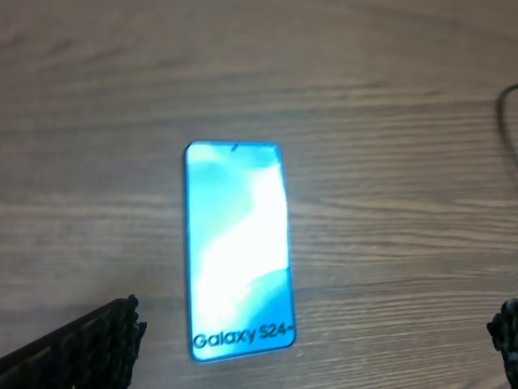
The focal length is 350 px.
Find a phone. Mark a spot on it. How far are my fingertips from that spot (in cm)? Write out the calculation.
Where the fingertips would meet: pixel (305, 319), depth ≈ 9.5 cm
Phone: pixel (236, 206), depth ≈ 26.6 cm
Ahead = object depth - fingertip depth = 26.6 - 9.5 = 17.1 cm
Right of the fingertips ≈ -5.3 cm
Down from the fingertips ≈ -2.5 cm
Straight-line distance = √(ahead² + right² + down²) = √(17.1² + (-5.3)² + (-2.5)²) = 18.1 cm
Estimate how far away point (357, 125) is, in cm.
32.9
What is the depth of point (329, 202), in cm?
30.1
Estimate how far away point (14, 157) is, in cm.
23.3
